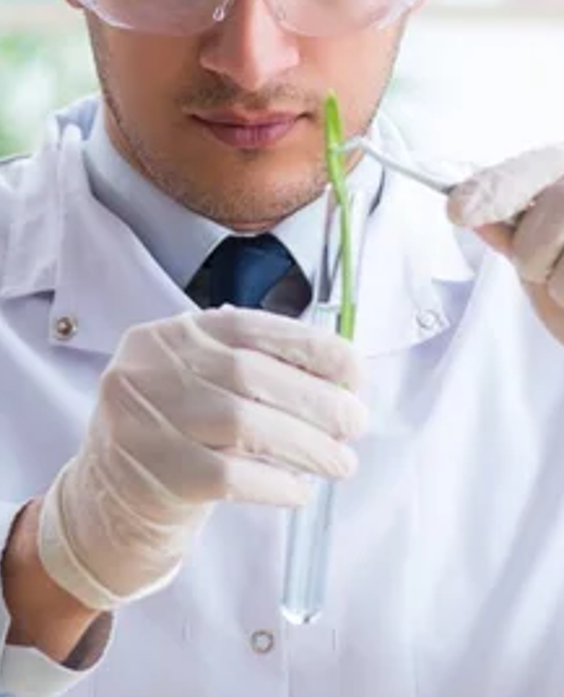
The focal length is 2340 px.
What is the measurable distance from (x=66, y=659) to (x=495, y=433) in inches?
20.8

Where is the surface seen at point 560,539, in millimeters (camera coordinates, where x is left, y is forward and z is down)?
(-214, 1810, 147)

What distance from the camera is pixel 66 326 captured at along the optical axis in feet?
5.96

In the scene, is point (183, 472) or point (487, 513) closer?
point (183, 472)

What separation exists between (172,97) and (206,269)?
0.58ft

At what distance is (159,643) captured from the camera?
5.70 ft

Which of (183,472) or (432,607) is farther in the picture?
(432,607)

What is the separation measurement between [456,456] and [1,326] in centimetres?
37

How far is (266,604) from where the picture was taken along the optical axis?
1.73 meters

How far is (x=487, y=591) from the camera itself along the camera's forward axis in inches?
71.5

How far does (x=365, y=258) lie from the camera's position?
1837 mm

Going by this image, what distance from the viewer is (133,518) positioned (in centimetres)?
138

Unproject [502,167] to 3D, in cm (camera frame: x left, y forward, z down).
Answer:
(-13, 143, -11)

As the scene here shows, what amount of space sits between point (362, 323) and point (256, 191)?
0.18 m

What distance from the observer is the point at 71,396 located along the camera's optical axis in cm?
180

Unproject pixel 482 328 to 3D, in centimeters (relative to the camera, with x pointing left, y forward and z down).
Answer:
(-16, 187, -2)

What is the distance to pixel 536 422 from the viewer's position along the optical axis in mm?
1864

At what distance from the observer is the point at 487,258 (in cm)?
191

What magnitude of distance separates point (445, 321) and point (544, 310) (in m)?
0.34

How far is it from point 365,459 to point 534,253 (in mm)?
405
